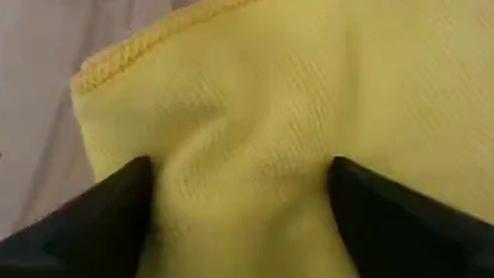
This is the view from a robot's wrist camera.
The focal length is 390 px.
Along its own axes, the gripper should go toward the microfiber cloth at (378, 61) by 1.6in to the right and 1.2in up.
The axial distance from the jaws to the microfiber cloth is 0.7in.
